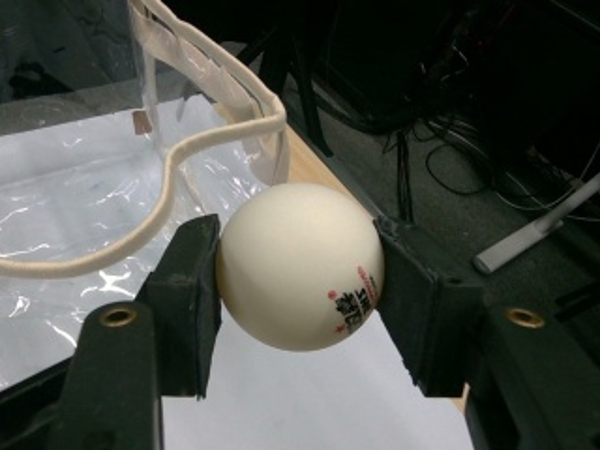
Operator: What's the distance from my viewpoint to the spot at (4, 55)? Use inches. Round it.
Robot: 12
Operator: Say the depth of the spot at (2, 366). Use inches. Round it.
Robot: 11
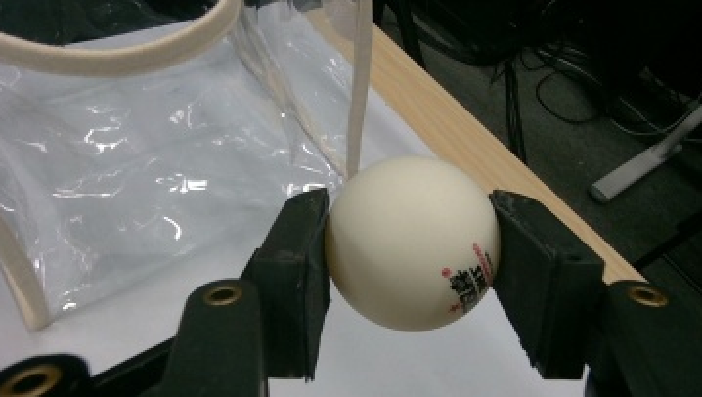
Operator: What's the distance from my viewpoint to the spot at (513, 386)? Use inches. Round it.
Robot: 11
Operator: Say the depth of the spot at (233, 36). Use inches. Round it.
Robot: 17
